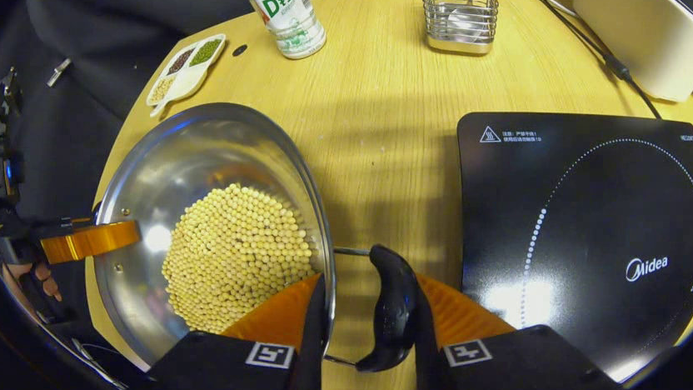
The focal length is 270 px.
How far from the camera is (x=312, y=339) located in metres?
0.086

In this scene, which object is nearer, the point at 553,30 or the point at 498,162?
the point at 498,162

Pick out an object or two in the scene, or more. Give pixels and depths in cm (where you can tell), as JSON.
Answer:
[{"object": "steel pot", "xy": [196, 163], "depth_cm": 22.7}, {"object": "white appliance", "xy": [642, 34]}, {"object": "white drink bottle", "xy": [276, 1], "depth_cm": 20.6}, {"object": "wooden-handled utensil", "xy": [461, 9], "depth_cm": 18.1}, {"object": "black induction cooktop", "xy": [580, 230], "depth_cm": 11.3}]

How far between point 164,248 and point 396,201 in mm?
249

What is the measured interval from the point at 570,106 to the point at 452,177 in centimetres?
15.7

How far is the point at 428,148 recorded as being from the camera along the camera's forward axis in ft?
0.696

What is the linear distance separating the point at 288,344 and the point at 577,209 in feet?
0.557

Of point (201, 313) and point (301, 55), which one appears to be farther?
point (301, 55)

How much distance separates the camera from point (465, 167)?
15.1cm

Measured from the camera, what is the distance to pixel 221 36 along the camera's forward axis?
0.370 meters

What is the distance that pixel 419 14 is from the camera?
280 mm

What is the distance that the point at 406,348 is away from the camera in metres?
0.094

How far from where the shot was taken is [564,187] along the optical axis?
0.409 feet

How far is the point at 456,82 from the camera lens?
22.7cm

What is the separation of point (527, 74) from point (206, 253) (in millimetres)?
379

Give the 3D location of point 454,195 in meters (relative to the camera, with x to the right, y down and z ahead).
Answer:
(0.082, 0.002, 0.193)

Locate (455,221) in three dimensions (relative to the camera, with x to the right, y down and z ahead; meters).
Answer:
(0.079, 0.024, 0.186)
